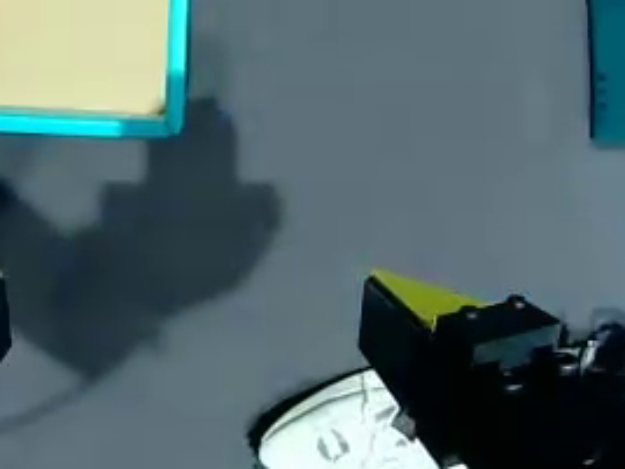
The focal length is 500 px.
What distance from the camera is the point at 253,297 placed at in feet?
1.326

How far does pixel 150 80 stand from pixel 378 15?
0.190 metres

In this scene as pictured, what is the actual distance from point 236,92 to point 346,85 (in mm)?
87

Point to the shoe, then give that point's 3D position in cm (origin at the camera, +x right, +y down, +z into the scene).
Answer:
(353,444), at (4.1, 17.9, 39.4)

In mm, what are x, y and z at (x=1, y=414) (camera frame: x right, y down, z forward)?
(-275, 192, 384)

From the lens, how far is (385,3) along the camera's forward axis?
36.7cm

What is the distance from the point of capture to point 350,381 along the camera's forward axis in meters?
0.435

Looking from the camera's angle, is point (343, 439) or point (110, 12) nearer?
point (110, 12)

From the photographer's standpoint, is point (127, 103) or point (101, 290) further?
point (101, 290)

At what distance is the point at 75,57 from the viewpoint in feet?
1.037

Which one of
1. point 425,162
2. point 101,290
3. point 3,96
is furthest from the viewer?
point 425,162

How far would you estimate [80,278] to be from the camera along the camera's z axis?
0.367 meters

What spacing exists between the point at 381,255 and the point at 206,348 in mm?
165

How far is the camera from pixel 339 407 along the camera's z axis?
40.8 centimetres

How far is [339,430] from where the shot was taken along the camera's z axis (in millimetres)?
397

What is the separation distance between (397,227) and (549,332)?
342mm

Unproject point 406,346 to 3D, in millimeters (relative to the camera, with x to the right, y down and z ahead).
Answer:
(20, 23, 99)

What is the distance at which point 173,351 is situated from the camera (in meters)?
0.402
